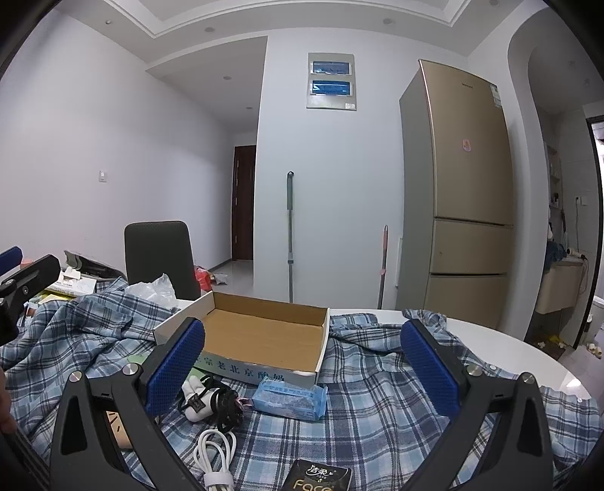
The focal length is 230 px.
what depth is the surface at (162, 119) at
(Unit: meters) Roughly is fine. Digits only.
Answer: 1.9
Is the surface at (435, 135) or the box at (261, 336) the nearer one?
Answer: box at (261, 336)
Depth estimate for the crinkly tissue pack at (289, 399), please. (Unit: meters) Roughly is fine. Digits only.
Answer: 0.2
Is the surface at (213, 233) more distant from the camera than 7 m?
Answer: No.
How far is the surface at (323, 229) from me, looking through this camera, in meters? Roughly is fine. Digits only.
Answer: 1.4
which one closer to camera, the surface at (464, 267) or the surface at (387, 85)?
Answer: surface at (464, 267)
